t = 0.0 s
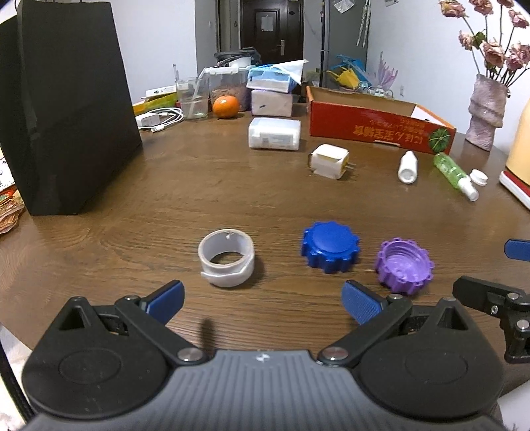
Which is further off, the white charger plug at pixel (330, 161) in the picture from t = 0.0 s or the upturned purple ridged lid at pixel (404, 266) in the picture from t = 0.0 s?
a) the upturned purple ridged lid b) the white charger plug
b

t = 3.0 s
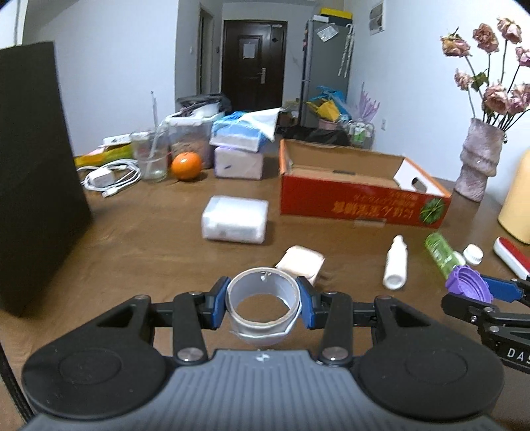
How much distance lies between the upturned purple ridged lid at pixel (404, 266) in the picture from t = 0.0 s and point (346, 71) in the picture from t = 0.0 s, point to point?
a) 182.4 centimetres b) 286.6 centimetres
b

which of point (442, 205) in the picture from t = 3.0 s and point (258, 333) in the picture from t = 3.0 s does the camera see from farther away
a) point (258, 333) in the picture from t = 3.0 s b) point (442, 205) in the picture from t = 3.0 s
b

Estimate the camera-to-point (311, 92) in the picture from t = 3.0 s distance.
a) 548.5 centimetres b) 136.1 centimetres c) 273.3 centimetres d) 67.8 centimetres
c

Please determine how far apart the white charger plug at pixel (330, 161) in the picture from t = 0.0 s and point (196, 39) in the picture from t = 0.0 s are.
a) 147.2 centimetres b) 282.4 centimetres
b

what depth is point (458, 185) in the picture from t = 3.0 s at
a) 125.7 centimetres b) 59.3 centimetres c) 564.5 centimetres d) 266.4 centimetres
b

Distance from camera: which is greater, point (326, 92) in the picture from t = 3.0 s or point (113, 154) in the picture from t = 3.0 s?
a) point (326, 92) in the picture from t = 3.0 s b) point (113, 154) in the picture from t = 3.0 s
a

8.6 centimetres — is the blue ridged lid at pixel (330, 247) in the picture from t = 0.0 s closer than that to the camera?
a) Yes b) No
b

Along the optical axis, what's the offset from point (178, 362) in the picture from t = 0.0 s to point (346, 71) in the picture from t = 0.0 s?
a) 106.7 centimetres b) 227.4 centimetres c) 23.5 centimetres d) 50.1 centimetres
b

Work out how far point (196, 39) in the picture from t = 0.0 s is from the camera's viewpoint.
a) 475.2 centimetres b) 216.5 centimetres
b

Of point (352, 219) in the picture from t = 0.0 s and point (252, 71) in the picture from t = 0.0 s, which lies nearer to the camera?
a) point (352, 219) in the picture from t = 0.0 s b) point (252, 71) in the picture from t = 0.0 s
a

